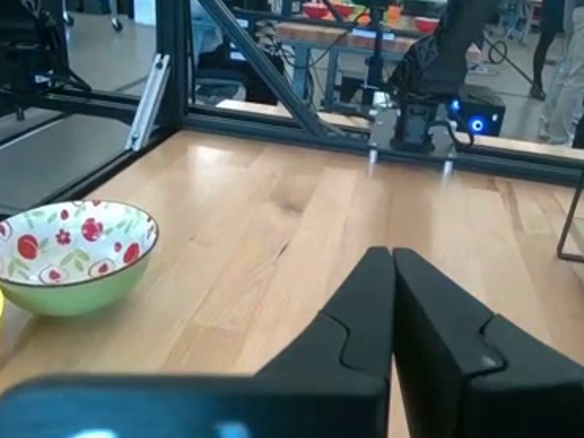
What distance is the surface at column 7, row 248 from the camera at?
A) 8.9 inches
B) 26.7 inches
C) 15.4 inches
C
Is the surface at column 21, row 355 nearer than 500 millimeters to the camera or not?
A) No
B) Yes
B
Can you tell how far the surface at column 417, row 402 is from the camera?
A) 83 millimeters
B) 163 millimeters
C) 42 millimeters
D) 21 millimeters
A
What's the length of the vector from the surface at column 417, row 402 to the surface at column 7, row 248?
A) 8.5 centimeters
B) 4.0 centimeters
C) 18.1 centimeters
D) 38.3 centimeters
D
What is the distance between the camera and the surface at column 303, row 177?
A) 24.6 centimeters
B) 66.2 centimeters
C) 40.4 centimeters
B
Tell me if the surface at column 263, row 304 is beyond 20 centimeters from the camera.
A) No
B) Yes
B
